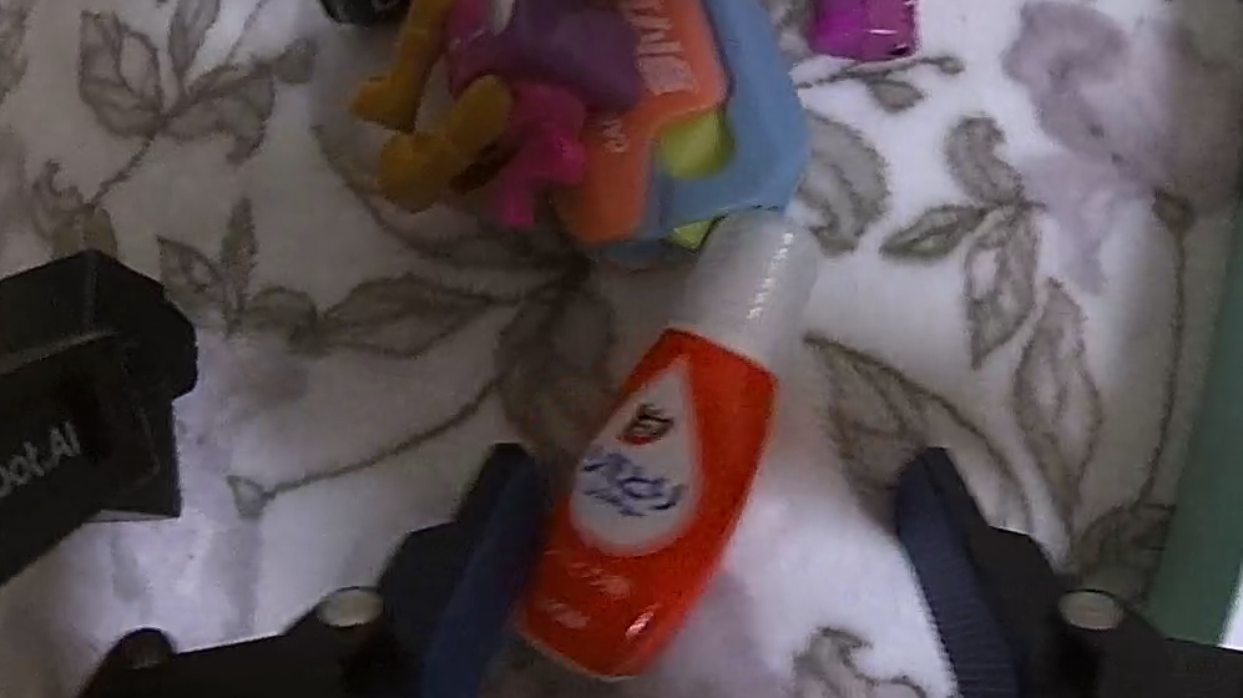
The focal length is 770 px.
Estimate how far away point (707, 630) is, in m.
0.116
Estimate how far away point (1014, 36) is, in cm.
14.6
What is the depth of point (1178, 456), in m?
0.121
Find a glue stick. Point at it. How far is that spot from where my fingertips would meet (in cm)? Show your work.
Where the fingertips would meet: at (718, 469), depth ~ 12.9 cm
Glue stick: at (646, 519), depth ~ 10.1 cm
Ahead = object depth - fingertip depth = 10.1 - 12.9 = -2.8 cm
Right of the fingertips ~ -1.0 cm
Down from the fingertips ~ -0.1 cm
Straight-line distance = sqrt(ahead**2 + right**2 + down**2) = sqrt((-2.8)**2 + (-1.0)**2 + (-0.1)**2) = 3.0 cm
